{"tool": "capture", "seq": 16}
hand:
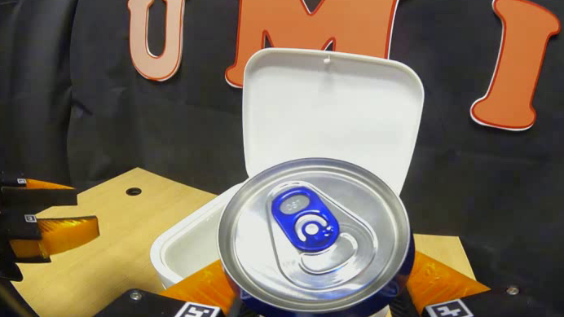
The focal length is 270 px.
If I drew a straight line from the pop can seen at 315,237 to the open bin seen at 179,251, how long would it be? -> roughly 19.0 centimetres
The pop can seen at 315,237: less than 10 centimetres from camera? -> yes
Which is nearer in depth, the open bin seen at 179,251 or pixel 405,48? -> the open bin seen at 179,251
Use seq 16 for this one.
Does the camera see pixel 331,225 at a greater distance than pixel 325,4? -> no
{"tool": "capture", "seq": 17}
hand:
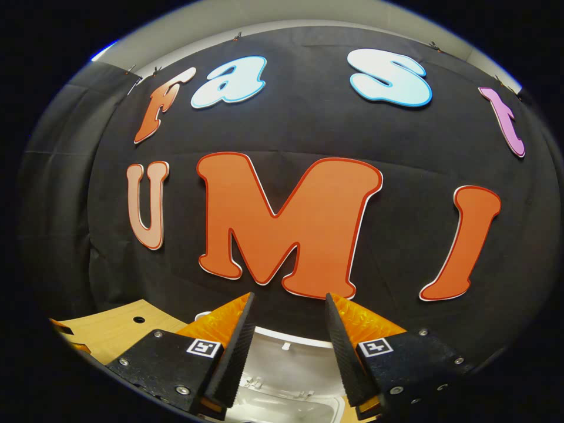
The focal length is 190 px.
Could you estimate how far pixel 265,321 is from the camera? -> roughly 37.9 centimetres
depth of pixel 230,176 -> roughly 33.6 centimetres
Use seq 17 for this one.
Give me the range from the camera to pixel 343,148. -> roughly 28.5 centimetres
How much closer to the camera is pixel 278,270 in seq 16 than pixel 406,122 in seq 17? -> 16.2 centimetres
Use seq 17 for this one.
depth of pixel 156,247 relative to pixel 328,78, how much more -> roughly 17.5 centimetres
